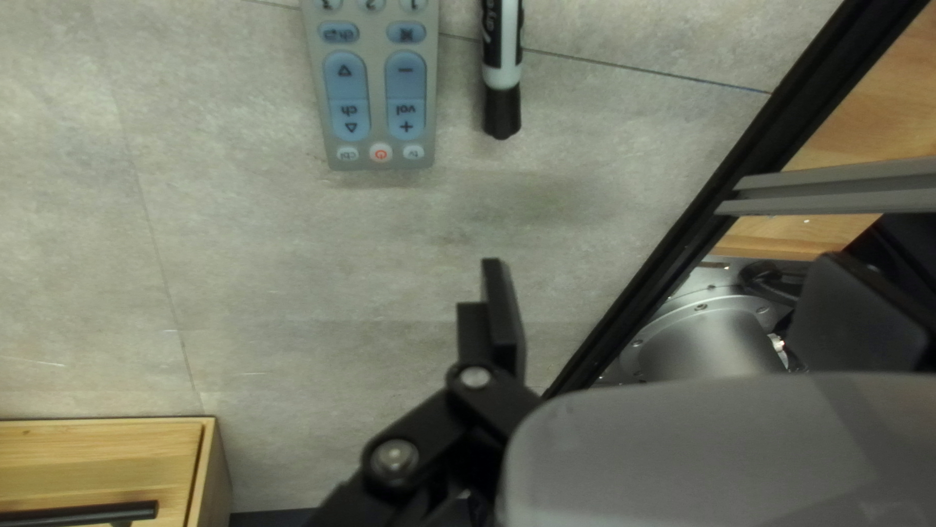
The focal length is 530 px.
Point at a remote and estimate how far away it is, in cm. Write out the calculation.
Pixel: (372, 37)
Opposite edges: (315, 85), (436, 85)
Size in pixels = 436 − 315 = 121 px
Actual size ≈ 4.6 cm
Distance from the camera = focal length × actual size / size in pixels = 530 × 4.6 / 121 = 20.1 cm
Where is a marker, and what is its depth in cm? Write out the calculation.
Pixel: (502, 51)
Opposite edges: (481, 69), (520, 69)
Size in pixels = 520 − 481 = 39 px
Actual size ≈ 1.6 cm
Distance from the camera = focal length × actual size / size in pixels = 530 × 1.6 / 39 = 21.7 cm
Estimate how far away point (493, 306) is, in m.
0.122
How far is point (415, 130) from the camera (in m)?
0.221
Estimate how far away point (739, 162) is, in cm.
27.0
